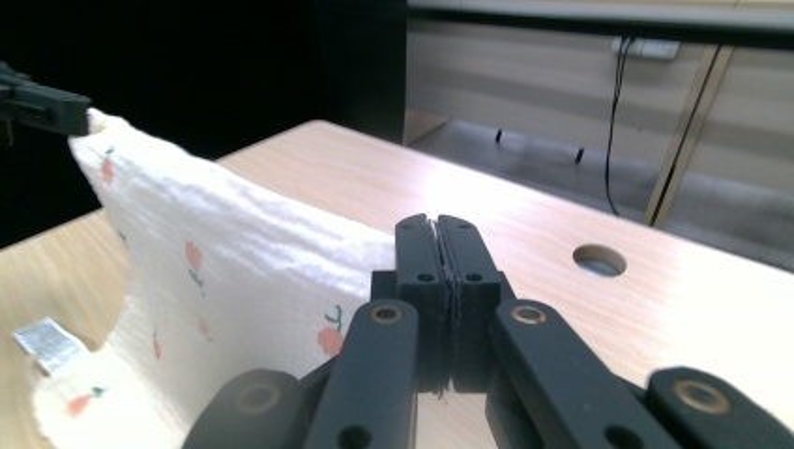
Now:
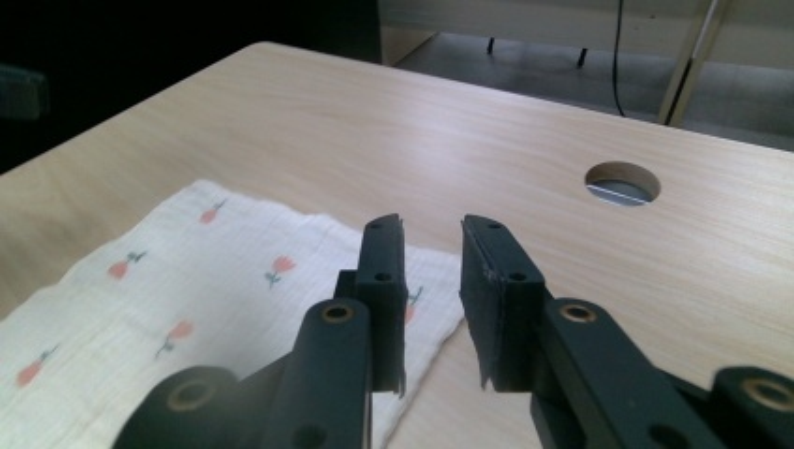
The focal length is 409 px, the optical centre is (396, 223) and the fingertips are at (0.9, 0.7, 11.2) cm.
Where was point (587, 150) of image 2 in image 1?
[574, 233]
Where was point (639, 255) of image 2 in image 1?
[608, 311]
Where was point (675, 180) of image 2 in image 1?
[637, 262]
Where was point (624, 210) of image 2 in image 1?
[599, 279]
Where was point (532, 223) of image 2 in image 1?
[532, 281]
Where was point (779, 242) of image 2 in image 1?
[710, 311]
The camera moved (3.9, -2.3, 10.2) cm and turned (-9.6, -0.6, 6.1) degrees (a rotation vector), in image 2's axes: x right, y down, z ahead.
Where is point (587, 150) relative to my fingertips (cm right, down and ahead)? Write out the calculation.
Same point in image 1: (574, 233)
Lens distortion: small
Without the rotation = (574, 233) rotated by (9.6, 0.6, -6.1) degrees = (578, 144)
Shift in x = 578 − 587 = -9 px, too small to triangulate
Depth by eye ≈ 32.5 cm
Right of the camera ≈ 15.3 cm
Down from the camera ≈ -5.9 cm
Offset = (right, down, depth) − fingertips = (15.3, -5.9, 32.5) − (0.9, 0.7, 11.2) = (14.4, -6.6, 21.3) cm
Is that point where the fingertips would close? no
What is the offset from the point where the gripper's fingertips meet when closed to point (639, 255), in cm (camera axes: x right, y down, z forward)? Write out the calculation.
Same point in image 1: (608, 311)
Lens distortion: small
Without the rotation = (608, 311) rotated by (9.6, 0.6, -6.1) degrees = (614, 219)
Shift in y = 219 − 255 = -36 px
Pixels from centre = 219 − 223 = -4 px
Depth = (focal length × move down − pixels from centre × move ahead) / shift = (409 × (-2.3) − (-4) × 10.2) / (-36) = (-940.7 − (-40.8)) / (-36) = -899.9 / (-36) = 25.0 cm
Right of the camera ≈ 15.0 cm
Down from the camera ≈ 1.9 cm
Offset = (right, down, depth) − fingertips = (15.0, 1.9, 25.0) − (0.9, 0.7, 11.2) = (14.1, 1.2, 13.8) cm
Is that point where the fingertips would close? no
